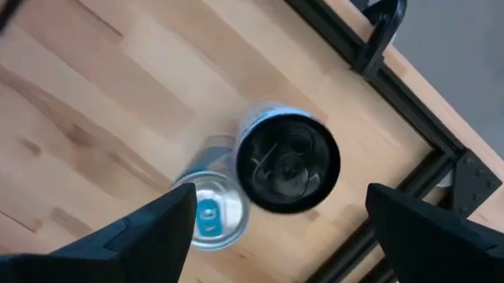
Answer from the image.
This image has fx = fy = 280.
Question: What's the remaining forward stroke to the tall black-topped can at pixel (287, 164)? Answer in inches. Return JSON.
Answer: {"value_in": 1.4}

